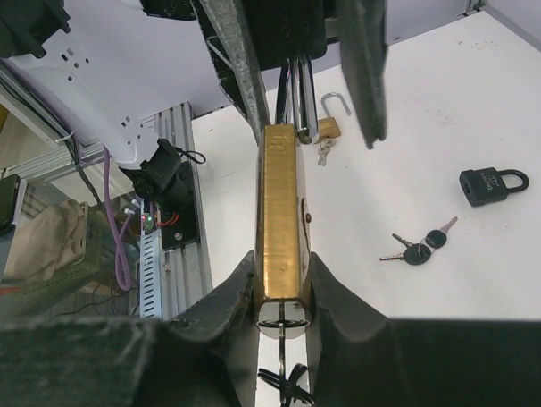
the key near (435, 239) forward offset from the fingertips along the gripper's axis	0.211 m
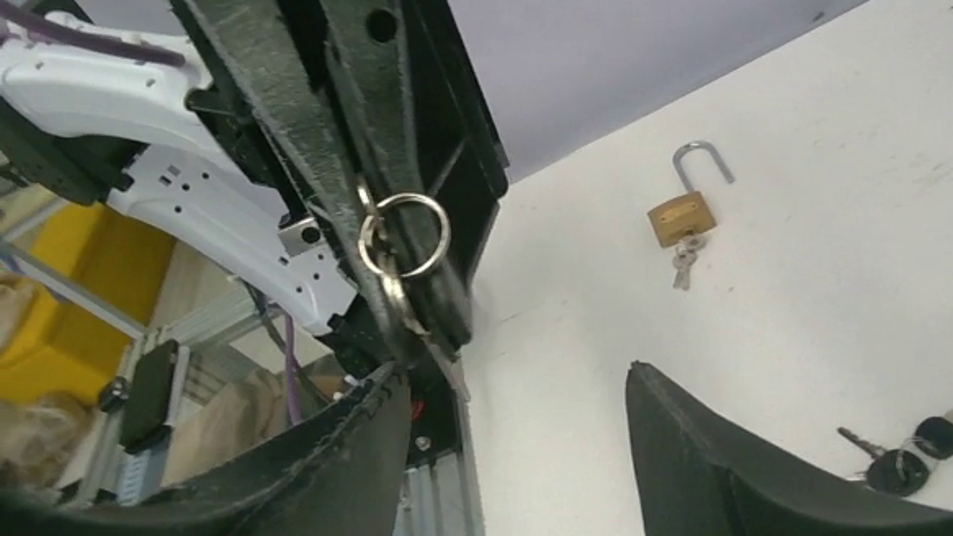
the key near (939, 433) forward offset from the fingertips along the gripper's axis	0.117 m
